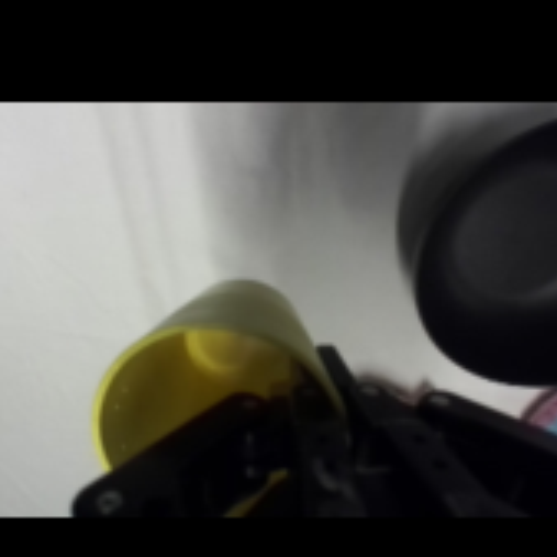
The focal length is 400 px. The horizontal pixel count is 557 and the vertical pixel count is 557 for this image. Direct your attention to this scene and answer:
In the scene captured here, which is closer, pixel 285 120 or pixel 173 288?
pixel 285 120

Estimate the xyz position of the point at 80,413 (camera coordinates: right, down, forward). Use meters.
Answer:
(-0.219, 0.149, 0.414)

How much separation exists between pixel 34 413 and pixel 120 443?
0.382 meters

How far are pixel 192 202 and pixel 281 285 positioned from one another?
0.100 metres

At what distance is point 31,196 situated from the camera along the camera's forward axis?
0.333 metres

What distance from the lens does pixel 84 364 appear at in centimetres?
39.0

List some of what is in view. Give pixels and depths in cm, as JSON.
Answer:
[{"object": "yellow cup", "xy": [192, 393], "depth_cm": 17.3}, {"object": "black bowl", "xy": [512, 245], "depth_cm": 31.3}]

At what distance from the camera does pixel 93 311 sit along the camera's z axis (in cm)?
36.7

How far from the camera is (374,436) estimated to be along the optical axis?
9.9cm

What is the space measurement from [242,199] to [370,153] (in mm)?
100

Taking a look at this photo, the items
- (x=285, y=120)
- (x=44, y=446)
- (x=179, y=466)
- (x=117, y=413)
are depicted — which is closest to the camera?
(x=179, y=466)

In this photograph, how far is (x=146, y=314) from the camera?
1.194ft

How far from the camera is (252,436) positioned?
0.105 m

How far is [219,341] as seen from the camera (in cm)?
18.6

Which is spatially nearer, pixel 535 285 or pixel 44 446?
pixel 535 285

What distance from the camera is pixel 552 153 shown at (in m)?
0.278

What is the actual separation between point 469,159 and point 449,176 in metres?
0.016

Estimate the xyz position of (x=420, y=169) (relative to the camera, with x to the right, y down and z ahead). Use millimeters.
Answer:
(101, -78, 304)
